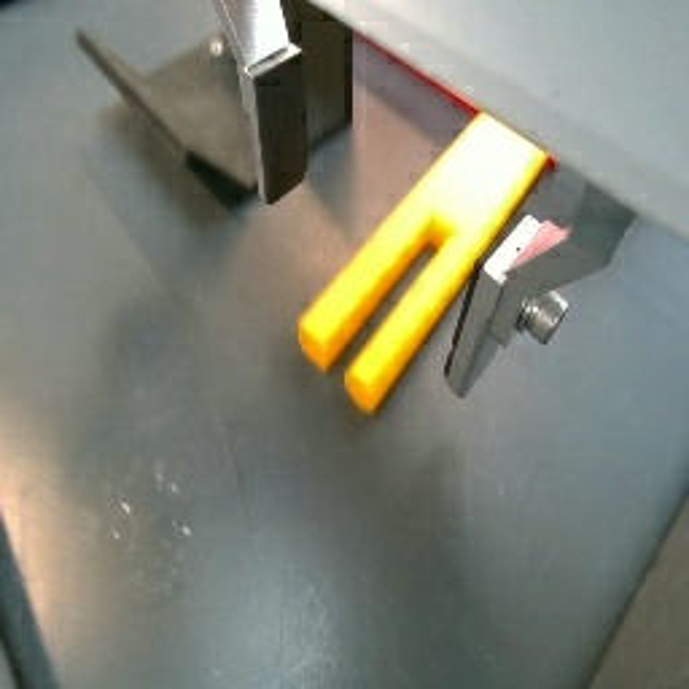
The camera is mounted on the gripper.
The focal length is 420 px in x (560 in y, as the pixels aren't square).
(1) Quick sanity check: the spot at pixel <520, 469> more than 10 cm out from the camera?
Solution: Yes
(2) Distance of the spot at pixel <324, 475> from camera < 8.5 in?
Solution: Yes
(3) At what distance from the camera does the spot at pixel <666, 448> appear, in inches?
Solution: 6.1 in
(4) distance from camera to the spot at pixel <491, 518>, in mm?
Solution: 146 mm
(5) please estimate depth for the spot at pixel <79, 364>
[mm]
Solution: 180 mm
